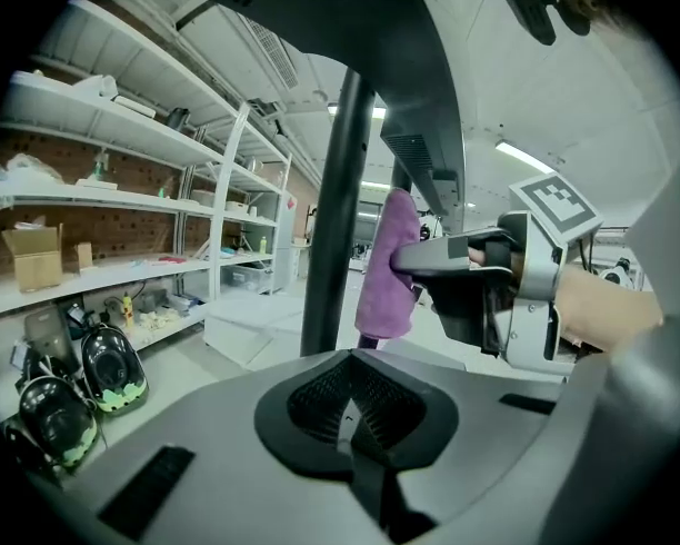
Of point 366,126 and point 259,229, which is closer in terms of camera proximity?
point 366,126

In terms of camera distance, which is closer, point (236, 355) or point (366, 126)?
point (366, 126)

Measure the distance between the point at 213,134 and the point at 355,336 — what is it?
264.9 cm

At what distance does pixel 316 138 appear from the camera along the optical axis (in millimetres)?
2815

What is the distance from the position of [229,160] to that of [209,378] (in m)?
1.615

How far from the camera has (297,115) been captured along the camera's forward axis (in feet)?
6.307

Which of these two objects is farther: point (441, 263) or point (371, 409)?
point (441, 263)

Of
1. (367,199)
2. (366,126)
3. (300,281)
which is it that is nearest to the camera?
(366,126)

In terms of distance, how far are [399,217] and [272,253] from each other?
2.267 metres

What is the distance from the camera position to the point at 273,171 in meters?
1.999

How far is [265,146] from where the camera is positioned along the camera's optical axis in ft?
5.066

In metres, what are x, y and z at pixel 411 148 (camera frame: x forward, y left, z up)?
(0.152, -0.079, 0.139)

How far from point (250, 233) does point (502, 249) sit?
102.27 inches

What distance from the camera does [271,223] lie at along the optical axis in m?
2.006

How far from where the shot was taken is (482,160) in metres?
2.088

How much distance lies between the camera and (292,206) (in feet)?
8.314

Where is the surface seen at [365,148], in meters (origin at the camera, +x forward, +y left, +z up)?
(0.173, -0.029, 0.150)

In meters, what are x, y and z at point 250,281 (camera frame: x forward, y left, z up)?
(1.803, 1.024, -0.111)

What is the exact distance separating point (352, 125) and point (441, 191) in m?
0.173

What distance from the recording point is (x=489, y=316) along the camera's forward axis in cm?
12.3

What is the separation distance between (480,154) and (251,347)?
402.2cm

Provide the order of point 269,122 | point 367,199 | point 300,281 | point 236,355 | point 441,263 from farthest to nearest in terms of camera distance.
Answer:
1. point 367,199
2. point 300,281
3. point 269,122
4. point 236,355
5. point 441,263

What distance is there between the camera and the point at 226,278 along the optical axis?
1.825 meters
